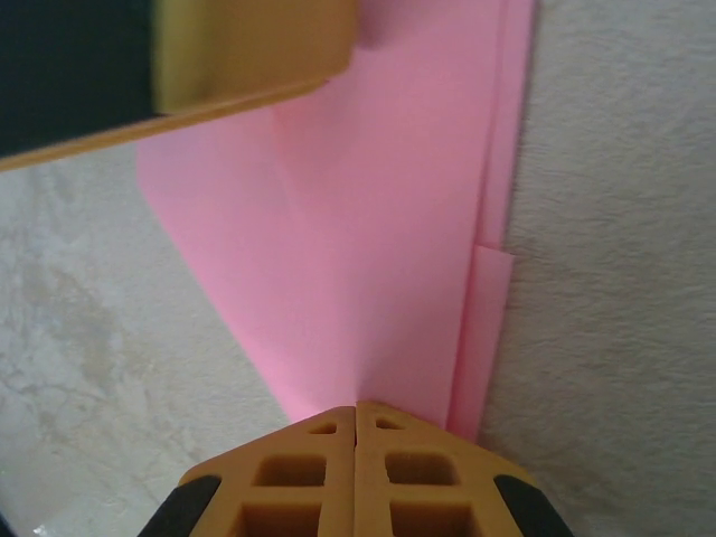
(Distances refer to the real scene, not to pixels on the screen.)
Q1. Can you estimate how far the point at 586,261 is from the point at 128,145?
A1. 11.9 centimetres

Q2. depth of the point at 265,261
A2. 10.4 centimetres

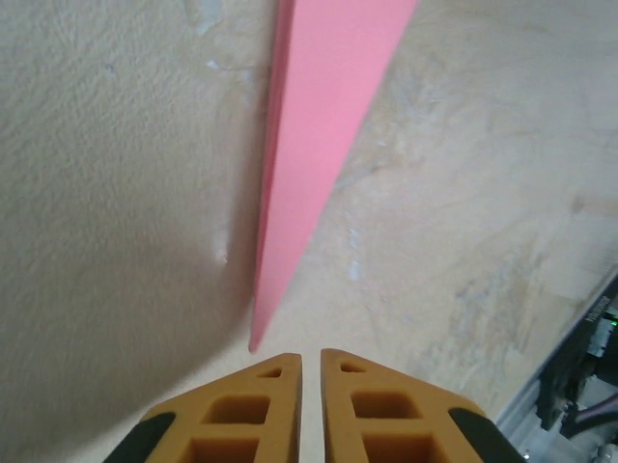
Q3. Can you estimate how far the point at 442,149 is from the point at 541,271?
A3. 15.3 centimetres

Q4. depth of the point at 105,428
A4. 8.6 centimetres

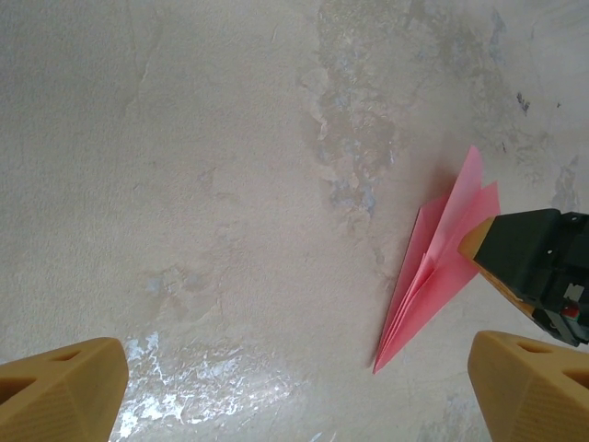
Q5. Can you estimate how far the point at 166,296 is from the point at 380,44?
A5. 23.8 centimetres

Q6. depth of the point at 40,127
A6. 15.4 centimetres

